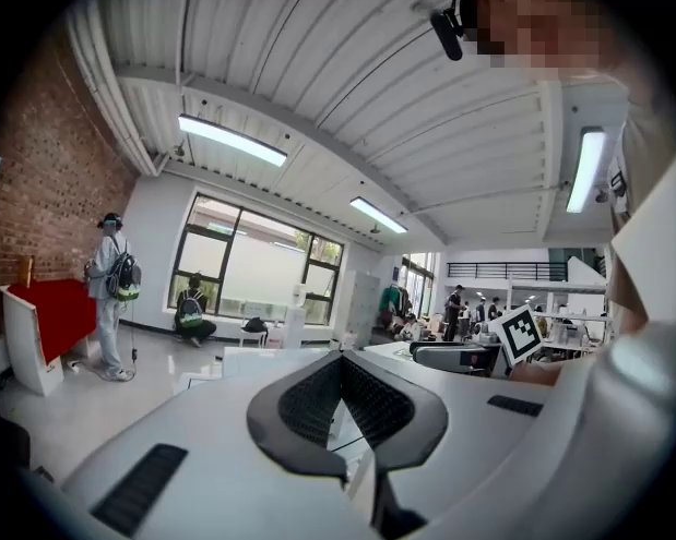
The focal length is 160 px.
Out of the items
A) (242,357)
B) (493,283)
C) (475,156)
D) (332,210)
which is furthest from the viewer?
(493,283)

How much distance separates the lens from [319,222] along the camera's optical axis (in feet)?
11.611

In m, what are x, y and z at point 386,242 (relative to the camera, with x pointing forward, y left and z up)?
(4.559, -1.362, 0.778)

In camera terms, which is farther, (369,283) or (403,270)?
(403,270)

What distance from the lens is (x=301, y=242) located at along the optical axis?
3765mm

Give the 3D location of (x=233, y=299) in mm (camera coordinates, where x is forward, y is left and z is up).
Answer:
(2880, 2033, -570)

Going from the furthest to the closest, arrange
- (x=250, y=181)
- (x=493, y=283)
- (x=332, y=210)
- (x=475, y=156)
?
1. (x=493, y=283)
2. (x=332, y=210)
3. (x=250, y=181)
4. (x=475, y=156)

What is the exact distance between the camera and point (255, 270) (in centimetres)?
315.7

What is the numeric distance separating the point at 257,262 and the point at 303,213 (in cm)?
138.7

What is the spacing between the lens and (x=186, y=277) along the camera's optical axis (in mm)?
2348

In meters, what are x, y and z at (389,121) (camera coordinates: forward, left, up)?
(1.205, -0.477, 1.392)

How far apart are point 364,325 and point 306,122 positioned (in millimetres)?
3976

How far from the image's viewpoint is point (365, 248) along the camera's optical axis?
4.487m

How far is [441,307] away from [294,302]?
5650 millimetres

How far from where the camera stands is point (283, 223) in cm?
347.6

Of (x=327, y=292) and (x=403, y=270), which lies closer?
(x=327, y=292)

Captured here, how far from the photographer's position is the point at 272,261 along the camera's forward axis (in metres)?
3.373

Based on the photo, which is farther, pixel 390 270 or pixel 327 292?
pixel 390 270

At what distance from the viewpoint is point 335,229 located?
3.786 meters

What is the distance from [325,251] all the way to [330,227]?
67.4 cm

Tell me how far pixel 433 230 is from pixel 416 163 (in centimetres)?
160.1

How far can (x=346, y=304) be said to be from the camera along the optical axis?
374.0 cm

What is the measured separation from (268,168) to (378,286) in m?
3.510
